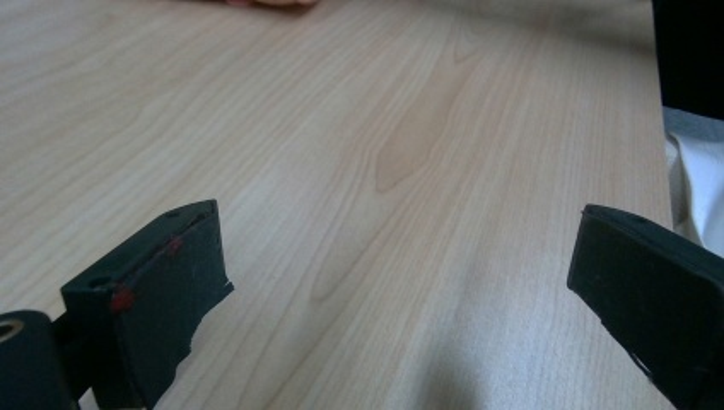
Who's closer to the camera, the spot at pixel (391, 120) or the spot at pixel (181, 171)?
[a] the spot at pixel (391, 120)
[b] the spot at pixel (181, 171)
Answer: [b] the spot at pixel (181, 171)
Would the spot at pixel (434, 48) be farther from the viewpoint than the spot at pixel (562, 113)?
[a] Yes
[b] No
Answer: [a] Yes
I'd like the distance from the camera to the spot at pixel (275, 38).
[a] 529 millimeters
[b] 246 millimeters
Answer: [b] 246 millimeters
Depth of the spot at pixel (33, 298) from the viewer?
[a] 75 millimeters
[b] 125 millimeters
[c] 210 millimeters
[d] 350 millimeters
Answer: [b] 125 millimeters
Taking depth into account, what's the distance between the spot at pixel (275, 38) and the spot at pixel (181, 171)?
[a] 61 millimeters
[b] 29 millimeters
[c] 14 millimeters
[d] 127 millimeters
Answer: [d] 127 millimeters
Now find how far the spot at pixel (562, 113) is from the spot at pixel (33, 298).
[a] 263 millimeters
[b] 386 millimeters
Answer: [a] 263 millimeters
